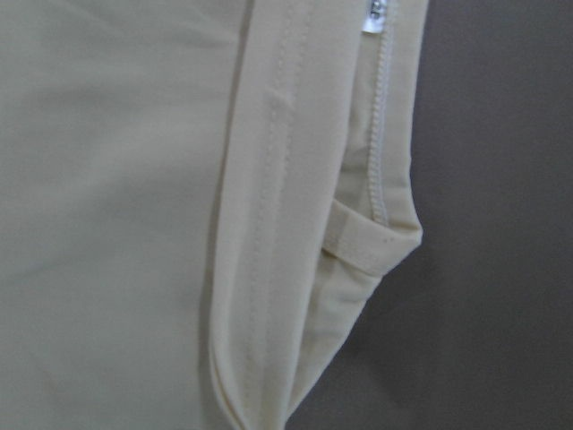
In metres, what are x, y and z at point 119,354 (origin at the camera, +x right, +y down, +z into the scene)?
(-0.056, 0.047, 0.139)

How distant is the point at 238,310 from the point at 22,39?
11.2 centimetres

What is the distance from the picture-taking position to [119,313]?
5.51 inches

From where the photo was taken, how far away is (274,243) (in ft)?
0.48

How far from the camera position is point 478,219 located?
0.541 feet

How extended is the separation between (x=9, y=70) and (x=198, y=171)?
0.07m

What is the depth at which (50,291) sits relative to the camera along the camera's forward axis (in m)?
0.14

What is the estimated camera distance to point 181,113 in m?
0.14

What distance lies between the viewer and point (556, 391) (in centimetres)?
17.5

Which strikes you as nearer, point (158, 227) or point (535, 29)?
point (158, 227)

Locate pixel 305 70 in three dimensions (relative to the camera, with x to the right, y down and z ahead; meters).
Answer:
(0.006, -0.049, 0.142)

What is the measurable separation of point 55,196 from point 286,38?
3.64 inches

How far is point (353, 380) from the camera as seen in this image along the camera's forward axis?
16.1 cm

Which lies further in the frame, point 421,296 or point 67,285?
point 421,296

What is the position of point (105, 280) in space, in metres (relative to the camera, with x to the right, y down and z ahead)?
(-0.062, 0.023, 0.140)

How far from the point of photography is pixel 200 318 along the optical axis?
14.6cm

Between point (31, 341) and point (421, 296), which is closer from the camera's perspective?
point (31, 341)

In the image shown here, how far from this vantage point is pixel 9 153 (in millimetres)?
130

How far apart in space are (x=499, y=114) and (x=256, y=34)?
99 mm

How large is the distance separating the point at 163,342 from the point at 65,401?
38 mm

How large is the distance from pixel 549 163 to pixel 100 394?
0.19m
